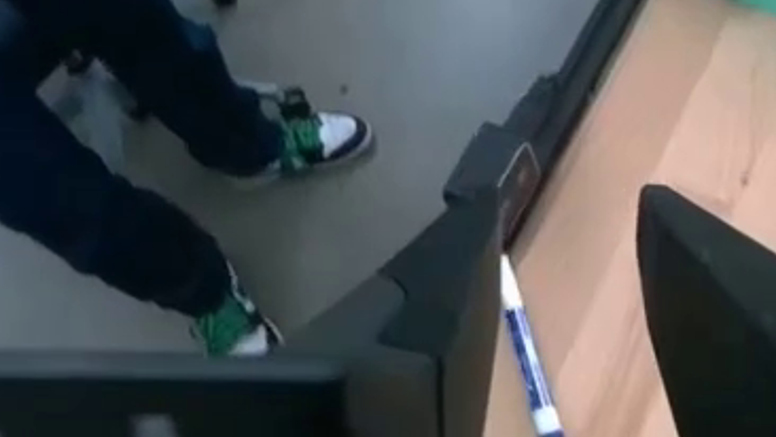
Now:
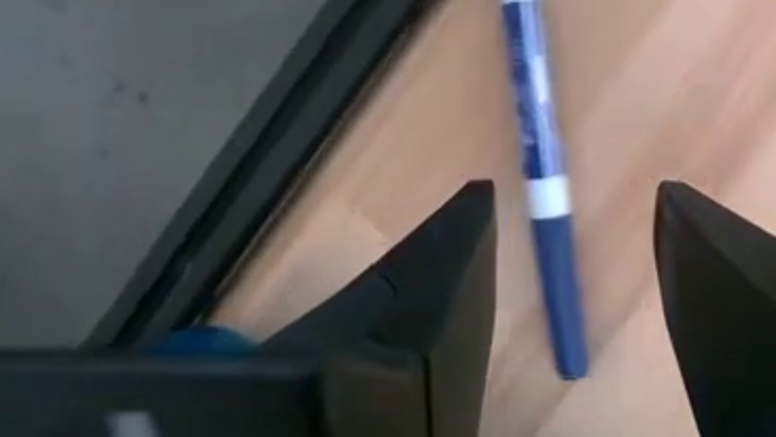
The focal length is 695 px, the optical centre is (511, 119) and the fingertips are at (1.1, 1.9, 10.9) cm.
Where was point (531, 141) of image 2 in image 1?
[531, 387]
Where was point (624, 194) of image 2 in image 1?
[590, 421]
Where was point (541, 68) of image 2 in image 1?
[530, 344]
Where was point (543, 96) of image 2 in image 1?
[533, 360]
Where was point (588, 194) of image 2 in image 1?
[569, 421]
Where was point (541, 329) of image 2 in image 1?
out of view
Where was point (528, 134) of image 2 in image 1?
[529, 383]
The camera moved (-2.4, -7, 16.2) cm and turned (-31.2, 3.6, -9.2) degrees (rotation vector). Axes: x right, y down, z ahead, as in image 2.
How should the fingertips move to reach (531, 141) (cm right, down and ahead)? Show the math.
Same point in image 1: (531, 387)
Lens distortion: small
With the camera's turn undone = (531, 387) rotated by (31.2, -3.6, 9.2) degrees = (476, -7)
Parallax in y = -7 − 141 = -148 px
Pixels from centre = -7 − 119 = -126 px
Depth = (focal length × move down − pixels from centre × move ahead) ÷ parallax = (695 × (-7) − (-126) × 16.2) ÷ (-148) = (-4865 − (-2041.2)) ÷ (-148) = -2823.8 ÷ (-148) = 19.1 cm
Right of the camera = (x − centre x) × depth ÷ focal length = (531 − 511) × 19.1 ÷ 695 = 0.5 cm
Down from the camera = (y − centre y) × depth ÷ focal length = (141 − 119) × 19.1 ÷ 695 = 0.6 cm
From the fingertips = (right, down, depth) − fingertips = (0.5, 0.6, 19.1) − (1.1, 1.9, 10.9) = (-0.6, -1.3, 8.2) cm
Between the fingers? no
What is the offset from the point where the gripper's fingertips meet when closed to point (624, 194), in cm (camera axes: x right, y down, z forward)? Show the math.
Same point in image 1: (590, 421)
Lens distortion: small
With the camera's turn undone = (590, 421) rotated by (31.2, -3.6, 9.2) degrees = (525, 30)
Parallax in y = 30 − 194 = -164 px
Pixels from centre = 30 − 119 = -89 px
Depth = (focal length × move down − pixels from centre × move ahead) ÷ parallax = (695 × (-7) − (-89) × 16.2) ÷ (-164) = (-4865 − (-1441.8)) ÷ (-164) = -3423.2 ÷ (-164) = 20.9 cm
Right of the camera = (x − centre x) × depth ÷ focal length = (624 − 511) × 20.9 ÷ 695 = 3.4 cm
Down from the camera = (y − centre y) × depth ÷ focal length = (194 − 119) × 20.9 ÷ 695 = 2.3 cm
From the fingertips = (right, down, depth) − fingertips = (3.4, 2.3, 20.9) − (1.1, 1.9, 10.9) = (2.3, 0.4, 10.0) cm
Between the fingers? no
